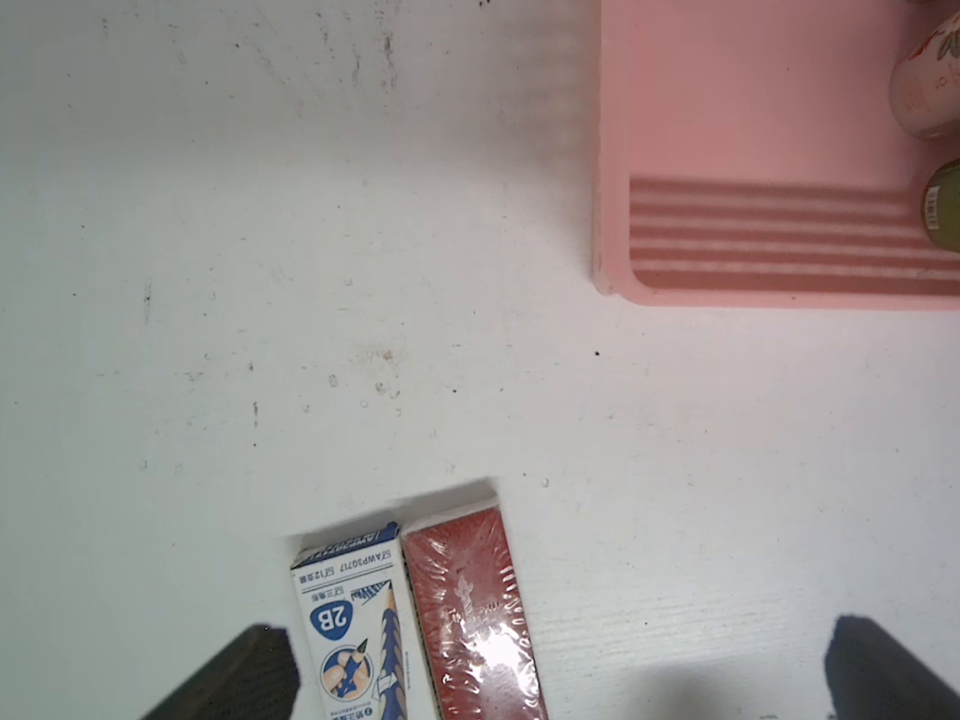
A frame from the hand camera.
Input: Which horizontal way, in image terms, does the red box at [488, 655] need to be moved to align with the gripper?
Output: Right.
Input: Which vertical direction in the image takes the gripper toward the red box at [488, 655], down or up?
Output: Down.
